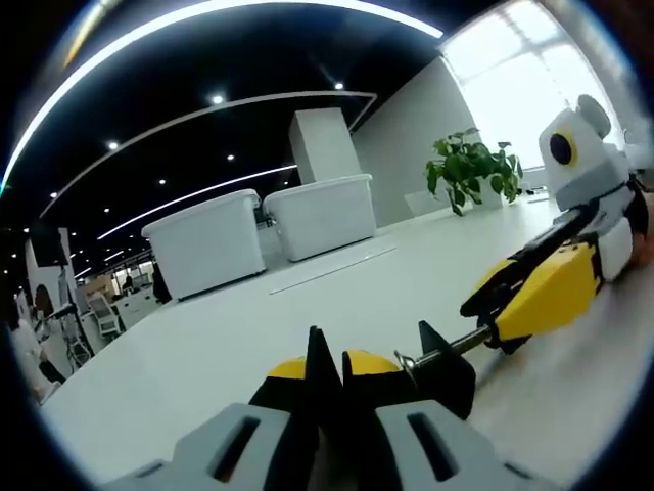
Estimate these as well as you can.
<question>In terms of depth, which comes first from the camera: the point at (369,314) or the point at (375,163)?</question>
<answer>point at (369,314)</answer>
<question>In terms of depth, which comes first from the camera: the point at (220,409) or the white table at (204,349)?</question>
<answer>point at (220,409)</answer>
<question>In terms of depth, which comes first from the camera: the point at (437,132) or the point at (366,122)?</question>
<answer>point at (437,132)</answer>
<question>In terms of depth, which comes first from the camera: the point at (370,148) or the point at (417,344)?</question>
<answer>point at (417,344)</answer>
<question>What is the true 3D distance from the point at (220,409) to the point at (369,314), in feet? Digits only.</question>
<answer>0.5</answer>
